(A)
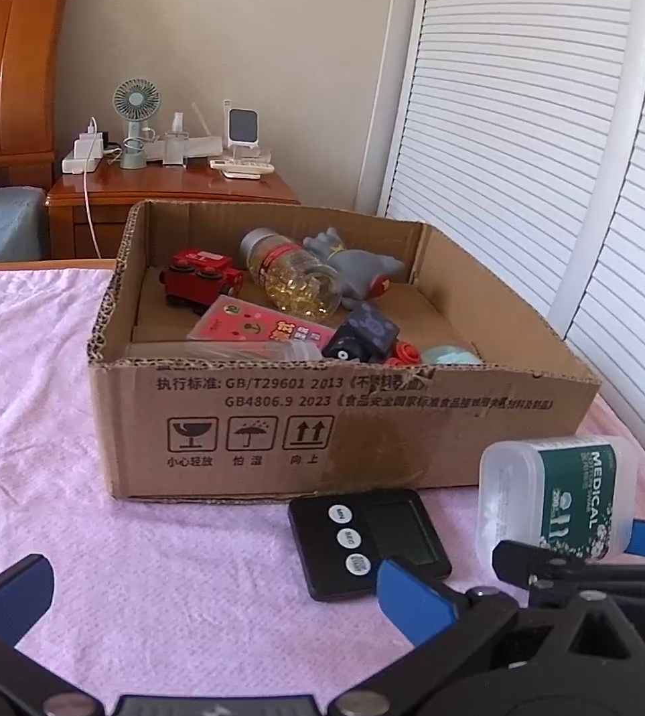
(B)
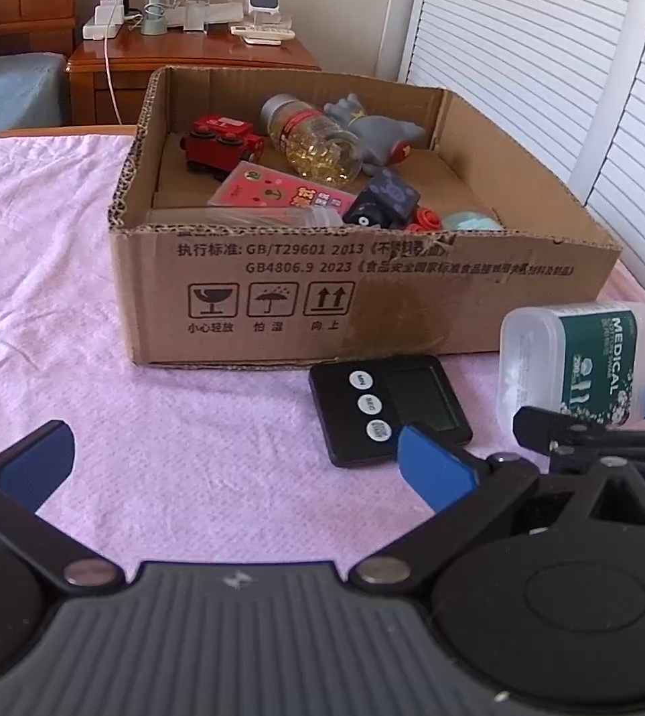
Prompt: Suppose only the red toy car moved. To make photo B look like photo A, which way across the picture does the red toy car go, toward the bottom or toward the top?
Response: toward the bottom

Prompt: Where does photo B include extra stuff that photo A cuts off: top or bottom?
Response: bottom

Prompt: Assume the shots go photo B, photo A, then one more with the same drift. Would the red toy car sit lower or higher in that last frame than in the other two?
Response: lower

